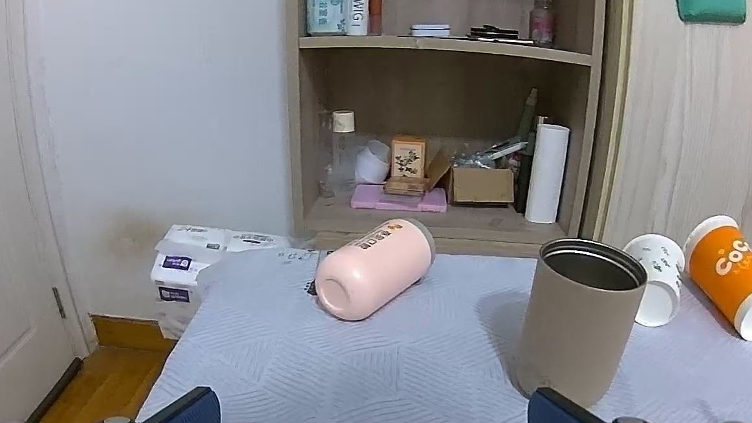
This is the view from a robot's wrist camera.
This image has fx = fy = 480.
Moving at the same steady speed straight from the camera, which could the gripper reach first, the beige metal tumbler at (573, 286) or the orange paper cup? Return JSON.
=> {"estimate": "the beige metal tumbler"}
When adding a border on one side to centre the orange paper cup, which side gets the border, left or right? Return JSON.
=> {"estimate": "right"}
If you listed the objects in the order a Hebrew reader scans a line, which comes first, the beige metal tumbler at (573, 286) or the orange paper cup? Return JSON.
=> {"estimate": "the orange paper cup"}
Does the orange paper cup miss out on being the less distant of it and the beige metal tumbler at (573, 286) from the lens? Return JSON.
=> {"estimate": "yes"}
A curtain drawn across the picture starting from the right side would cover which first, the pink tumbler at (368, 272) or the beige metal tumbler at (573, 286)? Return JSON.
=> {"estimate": "the beige metal tumbler"}
